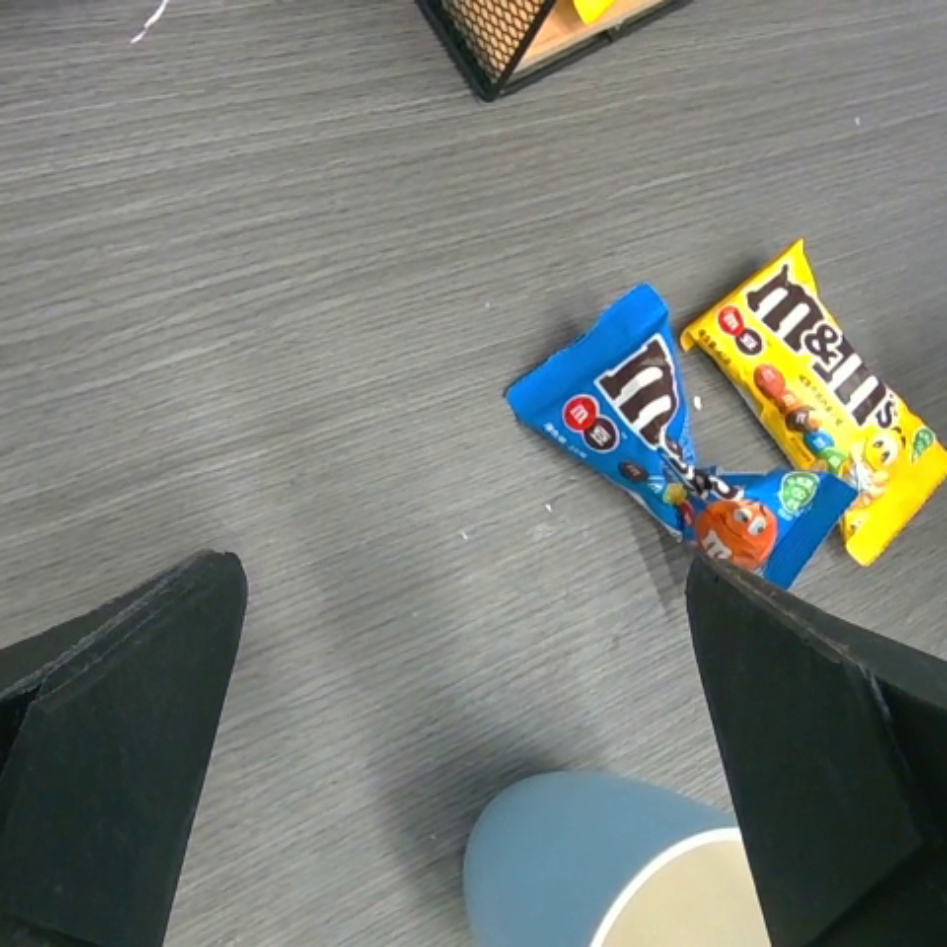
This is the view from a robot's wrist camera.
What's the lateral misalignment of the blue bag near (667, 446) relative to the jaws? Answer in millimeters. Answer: right by 67 mm
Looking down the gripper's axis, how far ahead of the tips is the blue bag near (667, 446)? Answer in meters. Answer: 0.09 m
